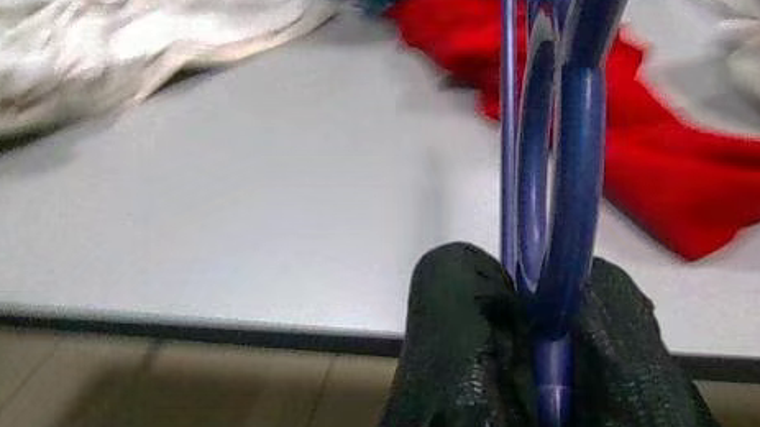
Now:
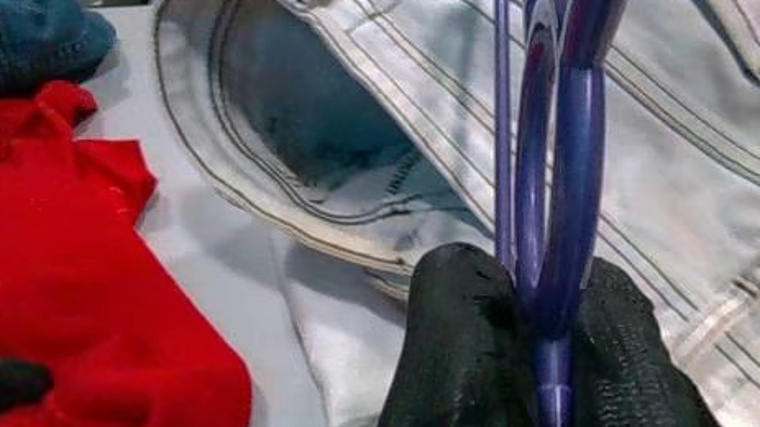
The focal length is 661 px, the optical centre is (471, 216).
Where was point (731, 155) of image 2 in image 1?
out of view
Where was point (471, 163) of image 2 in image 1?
out of view
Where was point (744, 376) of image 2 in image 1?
out of view
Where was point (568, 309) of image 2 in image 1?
on the gripper
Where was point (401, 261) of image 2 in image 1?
out of view
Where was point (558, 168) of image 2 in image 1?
on the gripper
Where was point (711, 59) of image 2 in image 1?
out of view
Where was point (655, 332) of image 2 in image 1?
on the gripper
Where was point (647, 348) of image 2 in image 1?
on the gripper
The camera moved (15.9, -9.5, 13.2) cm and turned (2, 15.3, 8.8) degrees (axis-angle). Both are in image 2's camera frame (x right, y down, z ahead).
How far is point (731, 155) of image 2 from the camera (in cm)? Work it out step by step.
Match in image 1: out of view, so can't triangulate
Depth by eye ≈ 25.0 cm
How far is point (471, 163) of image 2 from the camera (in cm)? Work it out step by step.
Match in image 1: out of view, so can't triangulate
Depth by eye ≈ 24.9 cm
